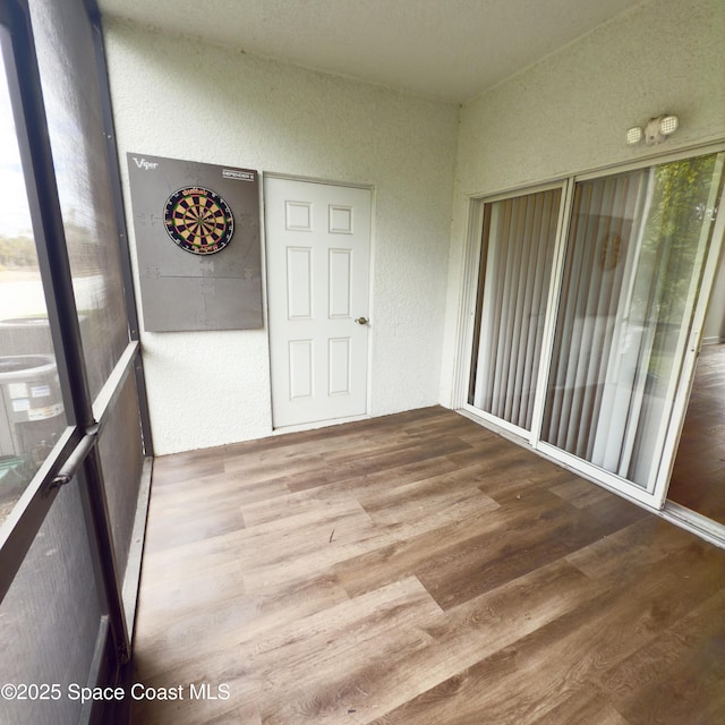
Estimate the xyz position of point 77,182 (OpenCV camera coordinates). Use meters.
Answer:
(-1.17, -0.74, 1.51)

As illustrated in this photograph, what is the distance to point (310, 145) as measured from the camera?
9.23 ft

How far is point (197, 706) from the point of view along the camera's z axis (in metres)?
1.19

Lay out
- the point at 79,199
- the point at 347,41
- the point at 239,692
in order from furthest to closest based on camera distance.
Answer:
the point at 347,41 → the point at 79,199 → the point at 239,692

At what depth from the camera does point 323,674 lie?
128 cm

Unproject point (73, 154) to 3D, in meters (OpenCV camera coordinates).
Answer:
(-1.17, -0.84, 1.48)

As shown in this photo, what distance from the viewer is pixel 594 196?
7.93 ft

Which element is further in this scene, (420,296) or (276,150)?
(420,296)

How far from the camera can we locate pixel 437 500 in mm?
2273

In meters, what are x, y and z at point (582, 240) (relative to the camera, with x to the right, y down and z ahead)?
(1.49, -0.83, 2.49)

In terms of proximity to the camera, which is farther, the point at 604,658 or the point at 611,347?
the point at 611,347

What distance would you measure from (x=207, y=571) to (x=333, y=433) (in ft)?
5.27

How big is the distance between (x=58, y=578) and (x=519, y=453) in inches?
110

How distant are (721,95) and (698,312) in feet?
3.37

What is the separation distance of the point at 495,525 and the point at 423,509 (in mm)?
407

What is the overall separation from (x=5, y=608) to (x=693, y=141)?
9.94 feet

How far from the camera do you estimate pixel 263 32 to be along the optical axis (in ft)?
7.60

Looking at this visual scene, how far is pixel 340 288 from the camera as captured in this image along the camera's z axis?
10.4 ft

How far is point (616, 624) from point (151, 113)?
3.68 m

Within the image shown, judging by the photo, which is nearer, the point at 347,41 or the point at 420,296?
the point at 347,41

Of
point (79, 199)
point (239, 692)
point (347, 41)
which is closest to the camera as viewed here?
point (239, 692)

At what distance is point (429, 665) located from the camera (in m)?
1.31

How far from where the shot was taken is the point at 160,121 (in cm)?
240
